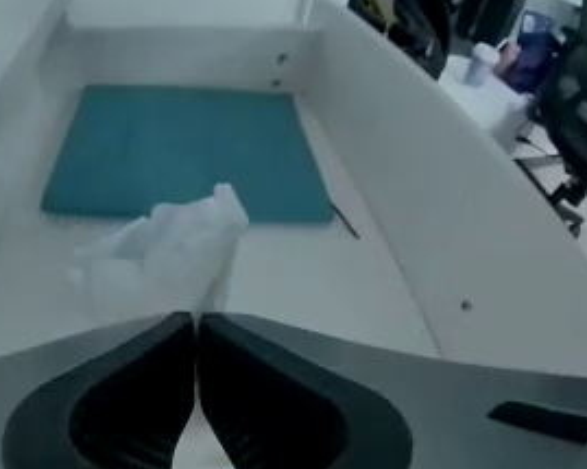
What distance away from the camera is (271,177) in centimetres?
28.4

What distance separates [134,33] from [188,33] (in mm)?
55

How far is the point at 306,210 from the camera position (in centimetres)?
28.1

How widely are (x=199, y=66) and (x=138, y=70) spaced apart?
6.5cm

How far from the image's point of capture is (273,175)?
0.29 m

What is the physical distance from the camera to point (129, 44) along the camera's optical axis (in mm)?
255

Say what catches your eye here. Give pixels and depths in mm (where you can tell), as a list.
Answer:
- teal mat (190, 151): 270 mm
- open desk drawer (424, 190)

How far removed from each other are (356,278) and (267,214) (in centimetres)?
8.3

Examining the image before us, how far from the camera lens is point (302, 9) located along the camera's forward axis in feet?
2.03

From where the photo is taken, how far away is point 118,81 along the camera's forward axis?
282mm

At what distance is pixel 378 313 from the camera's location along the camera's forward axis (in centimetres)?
24.9

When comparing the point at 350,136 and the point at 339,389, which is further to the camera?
the point at 350,136

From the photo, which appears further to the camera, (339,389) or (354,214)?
(354,214)

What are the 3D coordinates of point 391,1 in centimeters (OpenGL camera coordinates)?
(30.2, 59.3, -77.1)

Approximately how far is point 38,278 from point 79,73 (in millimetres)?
222

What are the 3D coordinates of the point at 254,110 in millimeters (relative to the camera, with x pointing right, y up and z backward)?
(-36, 125, -320)

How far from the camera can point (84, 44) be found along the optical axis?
23.9 centimetres
